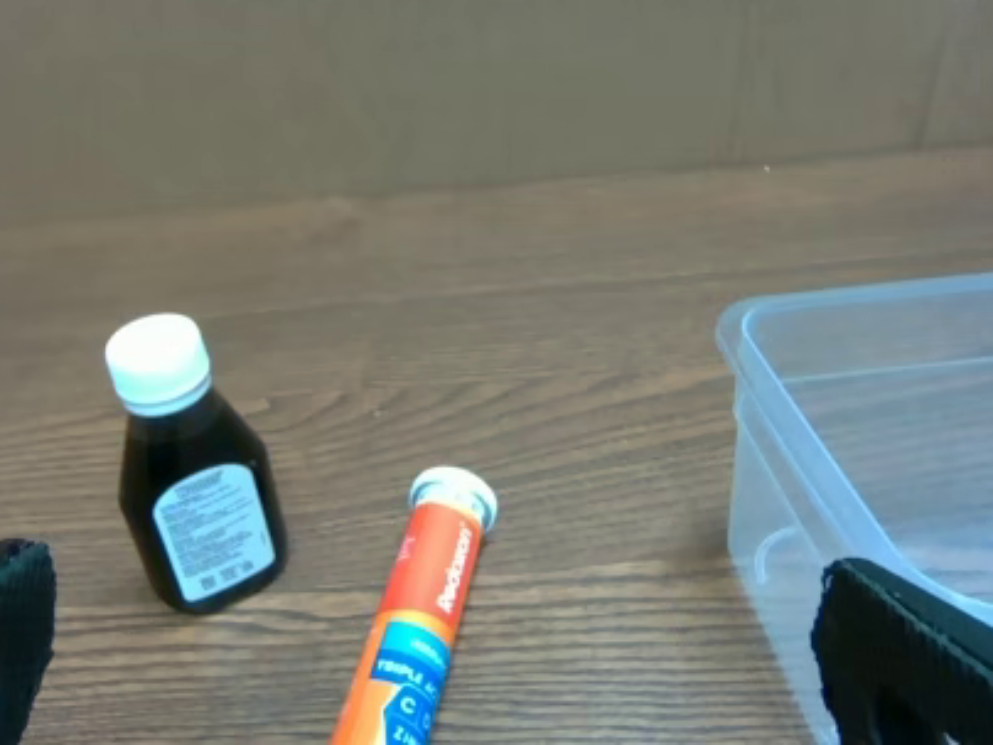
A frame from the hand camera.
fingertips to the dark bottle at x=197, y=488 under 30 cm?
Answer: yes
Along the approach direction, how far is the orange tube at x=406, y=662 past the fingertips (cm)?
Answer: approx. 9.7 cm
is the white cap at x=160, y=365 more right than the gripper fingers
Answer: no
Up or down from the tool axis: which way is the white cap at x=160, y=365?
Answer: down
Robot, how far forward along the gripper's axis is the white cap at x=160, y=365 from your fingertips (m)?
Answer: approx. 0.146 m
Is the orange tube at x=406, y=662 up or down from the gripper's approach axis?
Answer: down
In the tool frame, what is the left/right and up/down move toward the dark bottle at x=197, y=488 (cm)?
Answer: 7.8 cm to the left / 10.0 cm down
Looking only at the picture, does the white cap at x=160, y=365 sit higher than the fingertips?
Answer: yes
